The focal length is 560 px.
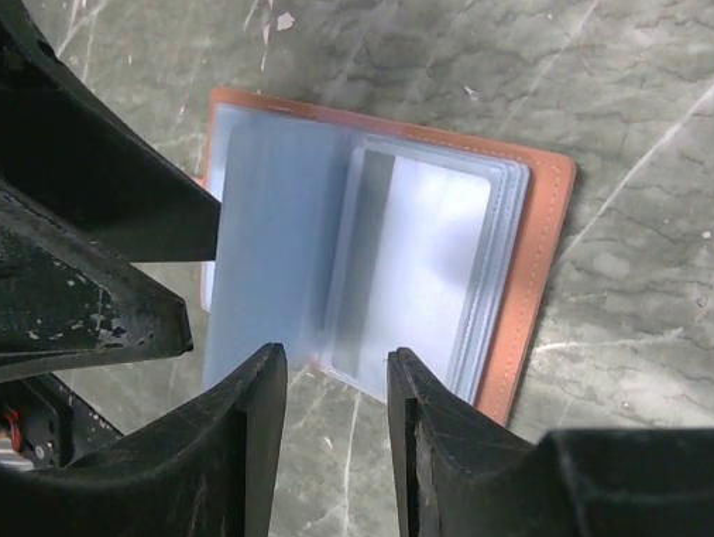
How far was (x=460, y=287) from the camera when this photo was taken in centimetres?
18.4

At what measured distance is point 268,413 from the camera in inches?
5.14

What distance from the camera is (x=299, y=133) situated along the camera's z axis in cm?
21.1

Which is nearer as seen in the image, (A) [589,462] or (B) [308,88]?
(A) [589,462]

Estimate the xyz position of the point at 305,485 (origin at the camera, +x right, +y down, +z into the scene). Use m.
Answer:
(-0.024, 0.102, 0.258)

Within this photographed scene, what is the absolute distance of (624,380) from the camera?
6.57 inches

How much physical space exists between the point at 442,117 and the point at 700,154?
7.8cm

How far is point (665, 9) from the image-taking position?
146mm

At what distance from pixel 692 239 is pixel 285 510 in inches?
8.49

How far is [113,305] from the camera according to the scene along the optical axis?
0.373 feet

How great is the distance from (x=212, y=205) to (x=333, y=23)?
0.285ft

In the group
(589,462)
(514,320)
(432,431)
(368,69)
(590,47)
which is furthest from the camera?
(368,69)

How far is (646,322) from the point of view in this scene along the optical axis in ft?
0.527

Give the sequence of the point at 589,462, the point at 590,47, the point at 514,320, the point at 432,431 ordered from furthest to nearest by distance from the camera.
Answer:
the point at 514,320
the point at 590,47
the point at 432,431
the point at 589,462

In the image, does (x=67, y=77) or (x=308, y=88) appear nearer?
(x=67, y=77)

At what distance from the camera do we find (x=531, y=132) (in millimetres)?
172

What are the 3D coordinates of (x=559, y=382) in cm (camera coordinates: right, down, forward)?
(6.6, 3.7, 17.9)

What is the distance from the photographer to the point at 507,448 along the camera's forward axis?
0.075 m

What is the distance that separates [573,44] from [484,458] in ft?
0.441

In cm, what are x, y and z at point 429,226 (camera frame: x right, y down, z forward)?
(2.4, -1.4, 18.6)

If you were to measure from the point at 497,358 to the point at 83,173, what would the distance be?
5.62 inches
